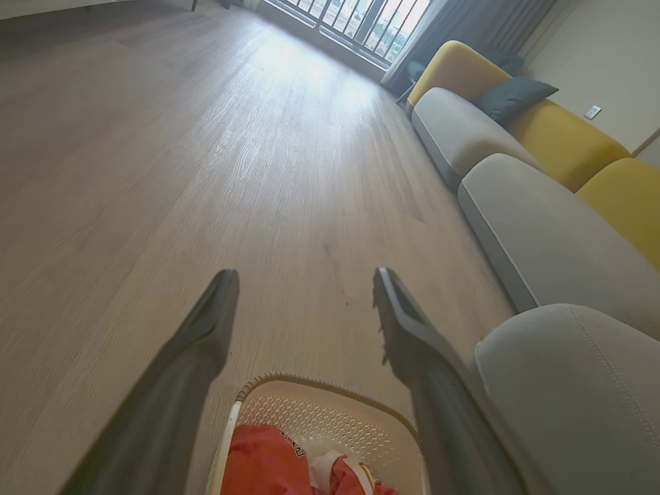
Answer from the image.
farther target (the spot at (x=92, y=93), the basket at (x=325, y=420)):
The spot at (x=92, y=93)
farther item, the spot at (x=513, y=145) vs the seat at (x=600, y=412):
The spot at (x=513, y=145)
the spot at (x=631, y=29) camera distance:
2122 millimetres
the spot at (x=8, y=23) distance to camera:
1005 millimetres
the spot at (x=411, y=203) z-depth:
1532 millimetres
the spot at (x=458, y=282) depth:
1229 millimetres
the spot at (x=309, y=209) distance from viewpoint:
1097 millimetres
